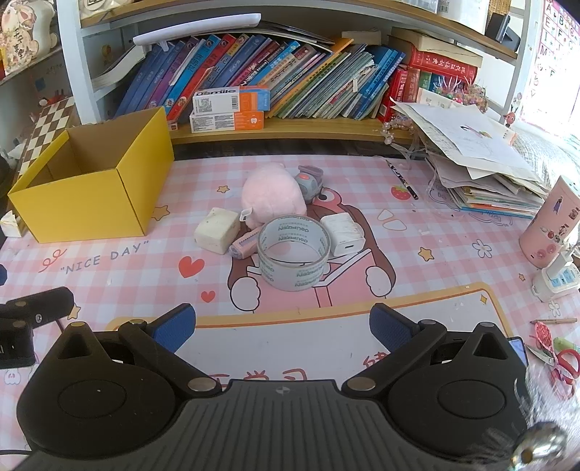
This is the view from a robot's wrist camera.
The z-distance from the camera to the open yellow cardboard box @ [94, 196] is 29.0 cm.
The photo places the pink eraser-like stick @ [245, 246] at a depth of 32.9 cm.
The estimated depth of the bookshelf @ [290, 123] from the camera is 52.3 cm.
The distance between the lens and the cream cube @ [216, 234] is 32.2 cm.
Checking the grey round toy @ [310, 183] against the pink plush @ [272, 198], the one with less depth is the pink plush.
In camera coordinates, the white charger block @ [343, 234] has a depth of 33.1 cm.
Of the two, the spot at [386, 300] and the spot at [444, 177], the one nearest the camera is the spot at [386, 300].
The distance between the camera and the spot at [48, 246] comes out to 33.6 cm.
